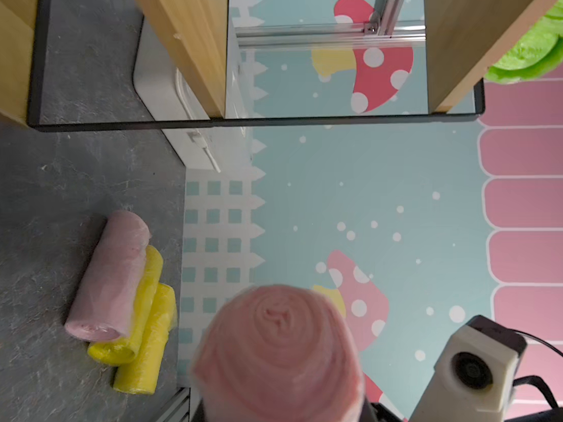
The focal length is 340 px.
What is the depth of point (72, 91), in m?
0.34
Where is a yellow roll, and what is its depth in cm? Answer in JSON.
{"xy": [135, 380], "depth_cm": 40.7}
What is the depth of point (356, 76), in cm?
77.6
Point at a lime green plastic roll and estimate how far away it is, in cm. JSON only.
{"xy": [546, 44], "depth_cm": 19.6}
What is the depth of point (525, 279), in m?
0.68
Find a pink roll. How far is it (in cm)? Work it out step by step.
Location: (101, 315)
Opposite edges: (87, 269), (137, 286)
Apparent size = sqrt((137 - 87)^2 + (286 - 269)^2) = 53 px
Actual size: about 5.2 cm
Depth = focal length * actual size / apparent size = 340 * 5.2 / 53 = 33.4 cm
